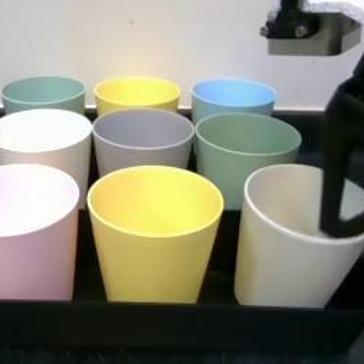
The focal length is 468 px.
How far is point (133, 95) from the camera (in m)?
0.422
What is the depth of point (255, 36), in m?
0.446
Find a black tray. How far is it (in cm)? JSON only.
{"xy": [151, 324], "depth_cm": 26.0}
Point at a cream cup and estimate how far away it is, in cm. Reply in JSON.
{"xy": [288, 253], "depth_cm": 24.5}
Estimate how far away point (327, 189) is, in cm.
23.0
